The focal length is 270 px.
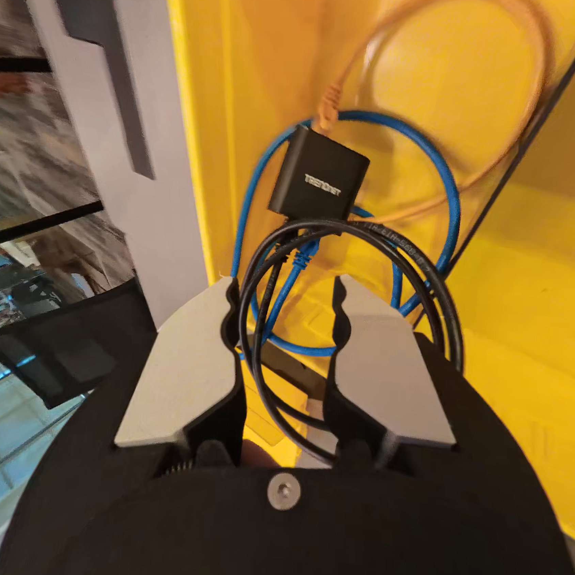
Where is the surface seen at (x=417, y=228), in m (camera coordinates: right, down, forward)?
(0.095, -0.042, 0.203)

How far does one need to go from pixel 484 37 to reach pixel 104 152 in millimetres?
462

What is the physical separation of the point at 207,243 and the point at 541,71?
197mm

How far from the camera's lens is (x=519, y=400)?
17.9cm

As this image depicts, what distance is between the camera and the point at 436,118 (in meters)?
0.167

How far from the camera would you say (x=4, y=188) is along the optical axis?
3.685 metres

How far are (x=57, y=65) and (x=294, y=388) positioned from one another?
0.558 metres

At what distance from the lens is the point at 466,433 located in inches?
2.37

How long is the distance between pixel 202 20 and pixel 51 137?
2783mm

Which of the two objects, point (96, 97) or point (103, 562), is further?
point (96, 97)

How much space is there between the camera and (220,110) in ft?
0.534

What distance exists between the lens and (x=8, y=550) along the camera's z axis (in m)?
0.043

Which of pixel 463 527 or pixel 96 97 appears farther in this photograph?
pixel 96 97

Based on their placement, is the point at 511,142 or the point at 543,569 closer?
the point at 543,569

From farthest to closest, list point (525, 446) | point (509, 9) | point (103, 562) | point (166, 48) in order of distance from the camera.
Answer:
point (166, 48), point (525, 446), point (509, 9), point (103, 562)

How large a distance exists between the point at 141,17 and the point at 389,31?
23.4 cm

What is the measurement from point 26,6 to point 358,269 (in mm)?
2363

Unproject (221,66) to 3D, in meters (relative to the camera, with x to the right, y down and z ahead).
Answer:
(-0.035, -0.115, 0.151)

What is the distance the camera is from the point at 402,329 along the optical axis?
91 mm

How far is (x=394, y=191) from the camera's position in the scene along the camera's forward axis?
201 millimetres

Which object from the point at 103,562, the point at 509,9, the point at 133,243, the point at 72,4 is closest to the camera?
the point at 103,562

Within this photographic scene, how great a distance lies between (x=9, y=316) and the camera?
4709mm

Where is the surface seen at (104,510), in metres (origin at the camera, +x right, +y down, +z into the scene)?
(-0.033, 0.041, 0.047)
